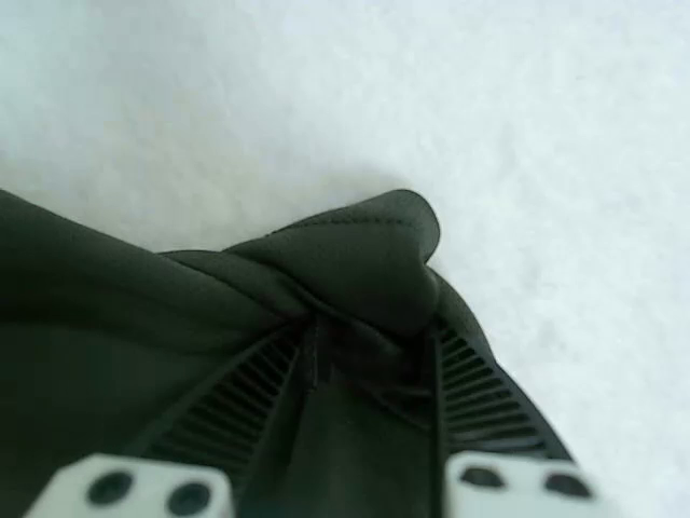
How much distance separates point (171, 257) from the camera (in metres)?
0.123

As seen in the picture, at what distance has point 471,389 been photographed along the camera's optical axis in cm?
9.8

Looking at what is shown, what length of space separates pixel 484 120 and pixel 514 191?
0.062 ft

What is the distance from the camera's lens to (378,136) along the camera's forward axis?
11.9 cm

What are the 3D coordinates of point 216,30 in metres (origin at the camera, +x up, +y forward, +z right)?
(0.055, 0.118, -0.034)

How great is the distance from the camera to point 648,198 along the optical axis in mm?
119

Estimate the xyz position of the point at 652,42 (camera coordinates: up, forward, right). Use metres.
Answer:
(0.051, 0.114, 0.069)

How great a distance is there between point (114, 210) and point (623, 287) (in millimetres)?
130

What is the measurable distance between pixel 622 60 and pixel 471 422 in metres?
0.090

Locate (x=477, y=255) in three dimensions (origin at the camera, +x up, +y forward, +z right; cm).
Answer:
(0.1, 12.2, 3.0)

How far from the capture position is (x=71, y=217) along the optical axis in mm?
126

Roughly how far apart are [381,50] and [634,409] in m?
0.111

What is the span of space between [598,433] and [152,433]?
0.355 ft

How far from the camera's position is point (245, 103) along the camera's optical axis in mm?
120

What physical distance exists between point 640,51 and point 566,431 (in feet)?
0.313

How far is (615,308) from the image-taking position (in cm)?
12.3

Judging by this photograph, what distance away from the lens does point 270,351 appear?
112 millimetres

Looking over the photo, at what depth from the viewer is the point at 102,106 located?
121 mm
